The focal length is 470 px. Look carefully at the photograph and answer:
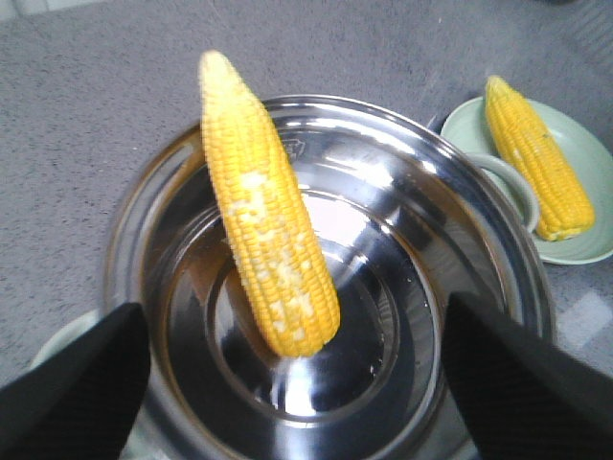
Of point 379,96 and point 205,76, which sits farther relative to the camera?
point 379,96

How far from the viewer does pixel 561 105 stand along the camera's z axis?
532 millimetres

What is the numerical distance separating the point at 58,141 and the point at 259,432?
0.982 feet

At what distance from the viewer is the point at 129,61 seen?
0.469 meters

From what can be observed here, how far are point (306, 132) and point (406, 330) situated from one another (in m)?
0.149

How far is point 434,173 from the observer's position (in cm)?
30.9

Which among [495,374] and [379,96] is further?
[379,96]

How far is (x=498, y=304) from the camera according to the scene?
27.9 cm

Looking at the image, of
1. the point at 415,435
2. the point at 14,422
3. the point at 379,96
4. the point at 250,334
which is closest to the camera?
the point at 14,422

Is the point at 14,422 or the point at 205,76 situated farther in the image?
the point at 205,76

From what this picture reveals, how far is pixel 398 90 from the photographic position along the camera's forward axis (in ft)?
1.663

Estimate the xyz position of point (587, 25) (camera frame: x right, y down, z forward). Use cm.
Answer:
(38.9, -24.7, 62.2)

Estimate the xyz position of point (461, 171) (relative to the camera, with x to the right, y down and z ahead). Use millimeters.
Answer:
(108, -27, 302)

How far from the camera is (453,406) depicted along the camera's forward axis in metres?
0.255

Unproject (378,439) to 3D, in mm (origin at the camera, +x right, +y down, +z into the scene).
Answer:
(48, 126, 266)

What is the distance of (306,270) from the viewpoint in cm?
26.8

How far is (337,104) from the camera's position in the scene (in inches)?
12.20

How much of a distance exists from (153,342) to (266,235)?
0.270 ft

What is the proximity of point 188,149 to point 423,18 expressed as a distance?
1.385 ft

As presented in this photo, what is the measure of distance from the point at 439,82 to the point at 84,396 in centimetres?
51.1

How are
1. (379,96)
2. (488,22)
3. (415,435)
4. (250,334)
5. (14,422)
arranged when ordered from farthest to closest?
(488,22), (379,96), (250,334), (415,435), (14,422)

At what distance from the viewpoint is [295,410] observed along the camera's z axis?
29.4cm

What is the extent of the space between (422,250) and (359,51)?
28.7cm
